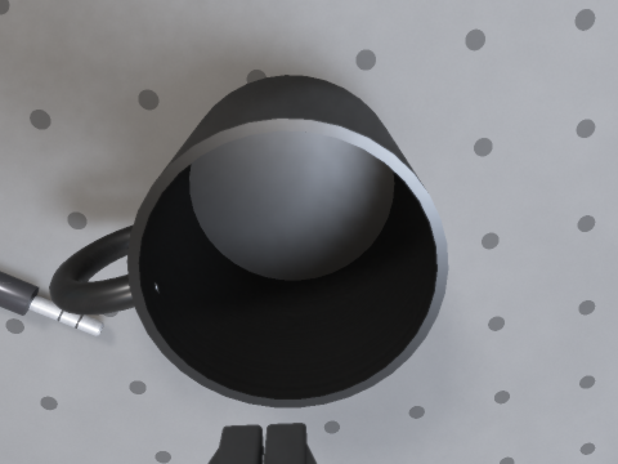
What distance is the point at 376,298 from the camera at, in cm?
20.6 centimetres
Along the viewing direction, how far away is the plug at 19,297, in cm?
23.9 centimetres
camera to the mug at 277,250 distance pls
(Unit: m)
0.242 metres
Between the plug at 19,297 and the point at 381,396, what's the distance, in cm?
16.2 centimetres
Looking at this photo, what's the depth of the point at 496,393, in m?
0.276 metres
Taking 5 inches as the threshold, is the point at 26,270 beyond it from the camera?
yes
